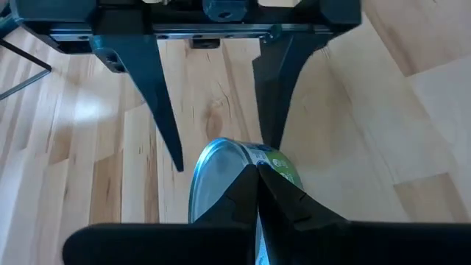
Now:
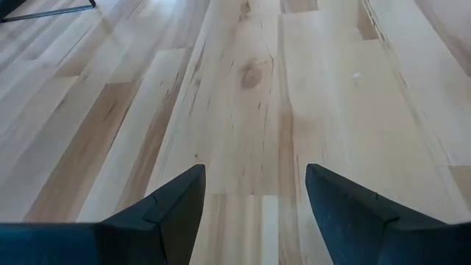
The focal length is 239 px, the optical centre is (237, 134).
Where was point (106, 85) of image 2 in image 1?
[95, 163]
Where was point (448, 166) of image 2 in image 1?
[393, 185]
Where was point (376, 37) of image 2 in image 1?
hidden
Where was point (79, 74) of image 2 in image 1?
[68, 157]
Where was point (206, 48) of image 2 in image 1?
hidden
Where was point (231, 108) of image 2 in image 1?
hidden
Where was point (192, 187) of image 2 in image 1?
on the gripper
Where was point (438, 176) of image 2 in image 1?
[385, 196]
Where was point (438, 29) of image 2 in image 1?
[372, 18]
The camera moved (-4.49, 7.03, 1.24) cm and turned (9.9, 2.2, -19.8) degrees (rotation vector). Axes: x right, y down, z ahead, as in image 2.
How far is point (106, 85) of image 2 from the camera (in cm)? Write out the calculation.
Same point in image 1: (95, 163)
Lens distortion: small
Corrected for the turn = (95, 163) rotated by (-9.9, -2.2, 19.8) degrees = (71, 152)
Disparity in y = 152 - 85 = 67 px
Pixels from centre = 152 - 134 = 18 px
Depth = (focal length × move down - pixels from centre × move ahead) / disparity = (239 × 7.03 - 18 × 1.24) / 67 = (1680.17 - 22.32) / 67 = 1657.85 / 67 = 24.7 cm
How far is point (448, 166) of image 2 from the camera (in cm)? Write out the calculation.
Same point in image 1: (393, 185)
Lens distortion: small
Corrected for the turn = (393, 185) rotated by (-9.9, -2.2, 19.8) degrees = (356, 280)
Disparity in y = 280 - 166 = 114 px
Pixels from centre = 280 - 134 = 146 px
Depth = (focal length × move down - pixels from centre × move ahead) / disparity = (239 × 7.03 - 146 × 1.24) / 114 = (1680.17 - 181.04) / 114 = 1499.13 / 114 = 13.2 cm
